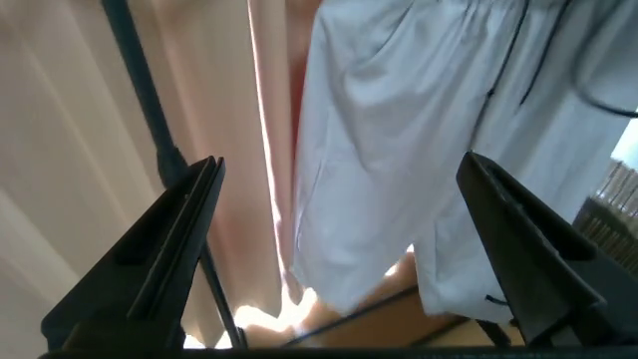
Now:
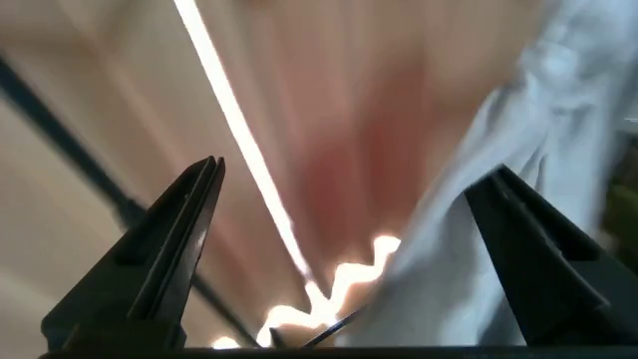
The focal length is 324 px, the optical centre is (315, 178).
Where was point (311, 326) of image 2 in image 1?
[281, 332]
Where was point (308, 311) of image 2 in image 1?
[277, 315]
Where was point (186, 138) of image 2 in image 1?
[217, 117]
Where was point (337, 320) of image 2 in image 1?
[304, 331]
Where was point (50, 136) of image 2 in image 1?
[137, 75]
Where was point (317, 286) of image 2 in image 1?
[288, 291]
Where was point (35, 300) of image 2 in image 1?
[35, 240]
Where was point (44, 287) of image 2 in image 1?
[48, 229]
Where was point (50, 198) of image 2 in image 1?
[83, 144]
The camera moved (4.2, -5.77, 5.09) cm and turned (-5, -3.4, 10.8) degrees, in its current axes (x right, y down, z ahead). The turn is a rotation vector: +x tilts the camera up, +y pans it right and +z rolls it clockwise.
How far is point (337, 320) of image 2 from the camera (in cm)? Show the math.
Match in image 1: (304, 331)
Lens distortion: small
Without the rotation = (304, 331) rotated by (5, 3.4, -10.8) degrees = (348, 296)
Parallax in y = 296 − 320 = -24 px
Pixels from centre = 296 − 178 = 118 px
Depth = (focal length × move down − pixels from centre × move ahead) ÷ parallax = (324 × (-5.77) − 118 × 5.09) ÷ (-24) = (-1869.48 − 600.62) ÷ (-24) = -2470.1 ÷ (-24) = 102.9 cm
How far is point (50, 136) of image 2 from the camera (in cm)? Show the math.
Match in image 1: (137, 75)
Lens distortion: small
Without the rotation = (137, 75) rotated by (5, 3.4, -10.8) degrees = (138, 81)
Parallax in x = 138 − 50 = 88 px
Pixels from centre = 138 − 315 = -177 px
Depth = (focal length × move right − pixels from centre × move ahead) ÷ parallax = (324 × 4.2 − (-177) × 5.09) ÷ 88 = (1360.8 − (-900.93)) ÷ 88 = 2261.73 ÷ 88 = 25.7 cm
